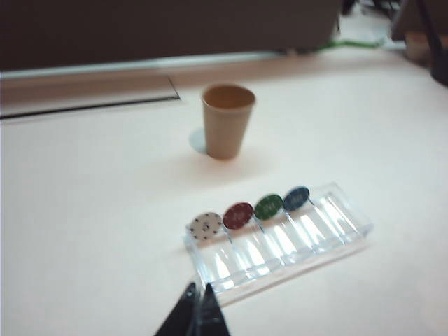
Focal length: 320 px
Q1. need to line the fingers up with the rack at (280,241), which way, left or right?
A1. right

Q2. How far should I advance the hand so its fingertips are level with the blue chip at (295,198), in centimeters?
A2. roughly 26 cm

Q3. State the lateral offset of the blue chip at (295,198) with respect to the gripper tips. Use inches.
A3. 3 in to the right

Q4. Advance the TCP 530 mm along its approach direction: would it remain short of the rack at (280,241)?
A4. no

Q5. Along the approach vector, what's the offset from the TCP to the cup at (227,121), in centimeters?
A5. roughly 32 cm

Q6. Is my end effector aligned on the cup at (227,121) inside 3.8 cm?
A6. no

